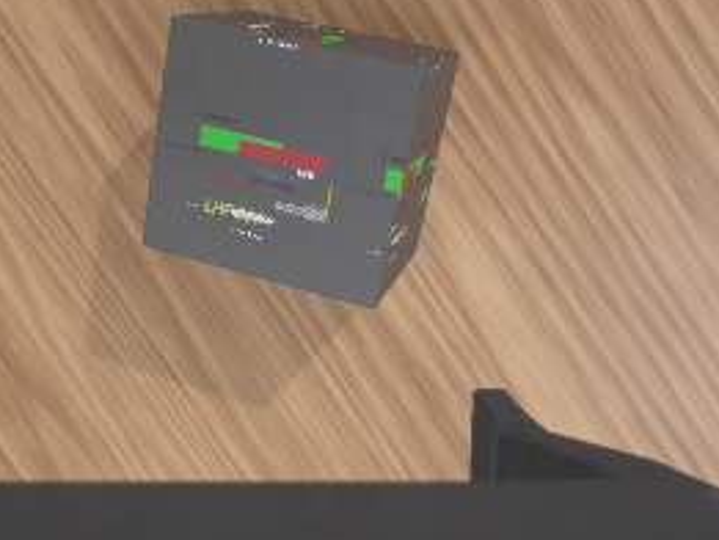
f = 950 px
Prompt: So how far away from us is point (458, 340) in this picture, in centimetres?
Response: The depth is 33.0 centimetres.

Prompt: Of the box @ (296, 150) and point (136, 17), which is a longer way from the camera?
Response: Point (136, 17) is further away.

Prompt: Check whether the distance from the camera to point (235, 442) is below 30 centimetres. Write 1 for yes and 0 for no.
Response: 0

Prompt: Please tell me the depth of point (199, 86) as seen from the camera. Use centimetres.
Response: Somewhere near 25.8 centimetres.

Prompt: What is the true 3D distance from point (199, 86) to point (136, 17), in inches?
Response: About 3.3 inches.

